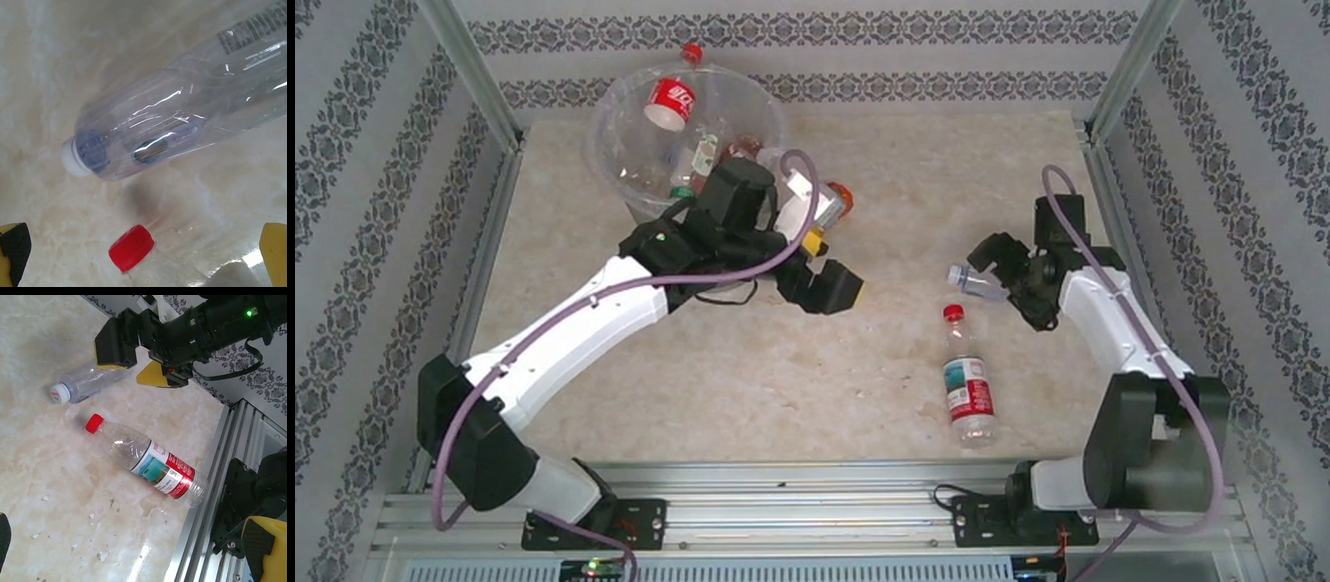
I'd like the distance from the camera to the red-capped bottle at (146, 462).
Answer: Around 367 millimetres.
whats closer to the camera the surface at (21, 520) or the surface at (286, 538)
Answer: The surface at (286, 538) is closer.
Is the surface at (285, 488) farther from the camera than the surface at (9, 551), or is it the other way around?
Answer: The surface at (285, 488) is further.
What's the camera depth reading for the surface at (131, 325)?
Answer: I'd say 278 millimetres.
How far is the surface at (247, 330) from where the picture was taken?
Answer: Roughly 254 millimetres from the viewpoint.
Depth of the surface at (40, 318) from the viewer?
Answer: Somewhere near 475 millimetres.
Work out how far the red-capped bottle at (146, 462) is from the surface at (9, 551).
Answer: Around 220 millimetres, point to point.
